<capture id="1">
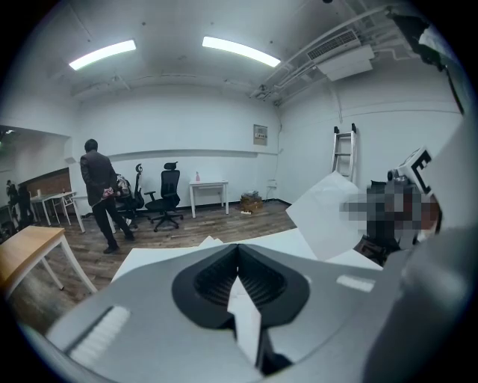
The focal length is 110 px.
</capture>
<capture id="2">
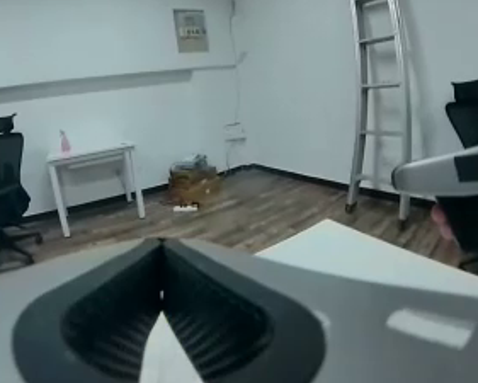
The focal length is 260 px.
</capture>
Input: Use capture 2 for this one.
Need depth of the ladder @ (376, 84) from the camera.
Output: 1.73 metres
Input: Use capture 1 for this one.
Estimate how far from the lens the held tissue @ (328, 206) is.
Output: 0.18 metres
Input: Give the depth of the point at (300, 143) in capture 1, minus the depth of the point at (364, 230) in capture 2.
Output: 0.30 metres
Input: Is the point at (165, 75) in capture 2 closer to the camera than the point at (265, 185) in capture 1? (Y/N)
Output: Y
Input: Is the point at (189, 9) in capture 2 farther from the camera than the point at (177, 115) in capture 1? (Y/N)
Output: Y
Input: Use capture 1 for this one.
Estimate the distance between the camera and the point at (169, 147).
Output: 1.95 metres
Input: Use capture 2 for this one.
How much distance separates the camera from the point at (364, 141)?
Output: 1.94 metres
